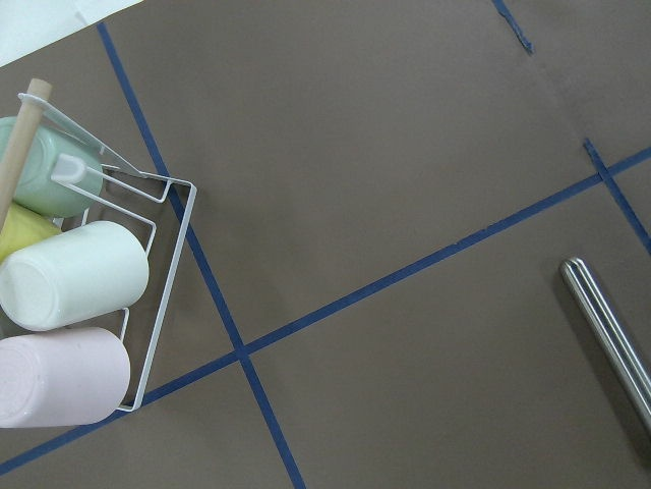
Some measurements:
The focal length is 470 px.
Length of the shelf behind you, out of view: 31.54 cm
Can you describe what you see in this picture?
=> A white wire rack with a wooden handle holds pastel cups on a grey-brown surface marked with blue lines, and a shiny metal rod lies on the right.
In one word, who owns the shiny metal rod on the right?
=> Unknown
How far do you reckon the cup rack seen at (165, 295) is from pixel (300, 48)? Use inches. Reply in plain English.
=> Pixel (300, 48) lies at a distance from the cup rack seen at (165, 295) of about 11.7in.
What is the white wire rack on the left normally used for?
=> Holding and storing cups
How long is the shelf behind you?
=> 31.54 cm
